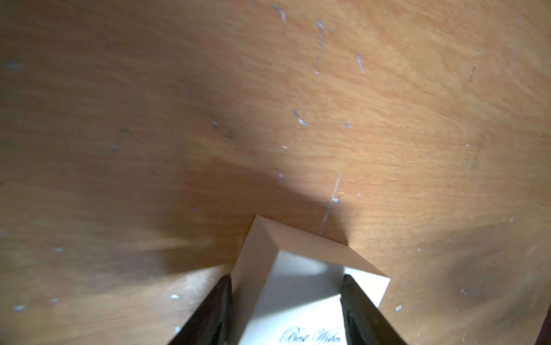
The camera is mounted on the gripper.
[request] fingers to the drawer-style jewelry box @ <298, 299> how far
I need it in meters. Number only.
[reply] 0.013
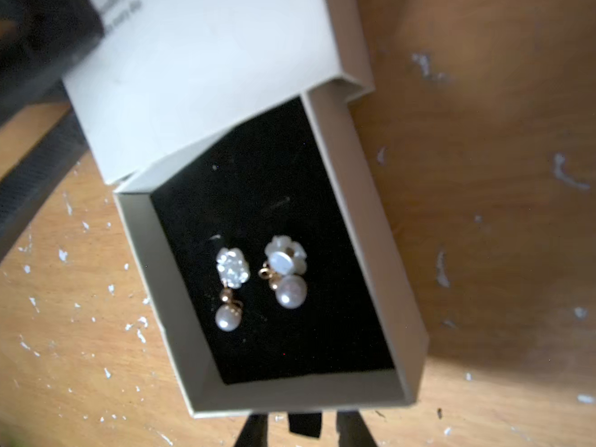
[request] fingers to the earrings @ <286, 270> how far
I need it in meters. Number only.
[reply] 0.044
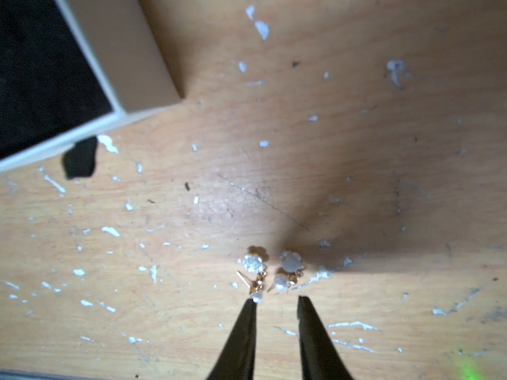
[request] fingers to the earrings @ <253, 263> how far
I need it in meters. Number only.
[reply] 0.022
